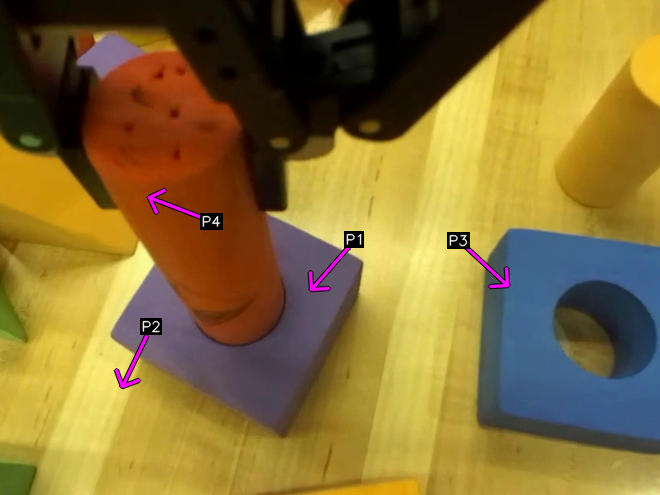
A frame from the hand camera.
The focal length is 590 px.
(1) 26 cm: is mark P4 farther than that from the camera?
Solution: no
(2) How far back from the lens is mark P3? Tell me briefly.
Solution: Somewhere near 23.6 cm.
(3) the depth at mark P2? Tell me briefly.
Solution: That's 25.4 cm.
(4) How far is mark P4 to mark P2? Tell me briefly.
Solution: My estimate is 15.0 cm.
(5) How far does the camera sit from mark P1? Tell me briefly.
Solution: 23.2 cm or so.
